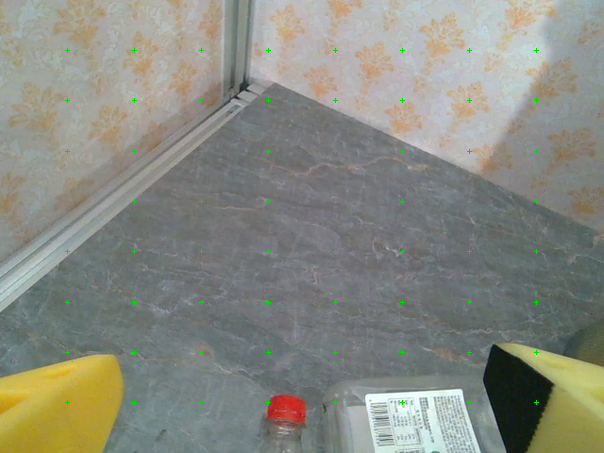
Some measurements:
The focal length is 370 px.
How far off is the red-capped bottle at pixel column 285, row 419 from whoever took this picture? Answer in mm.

around 277mm

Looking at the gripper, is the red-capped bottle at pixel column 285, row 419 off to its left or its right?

left

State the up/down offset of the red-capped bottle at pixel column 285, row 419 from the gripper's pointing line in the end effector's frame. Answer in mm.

down 179mm

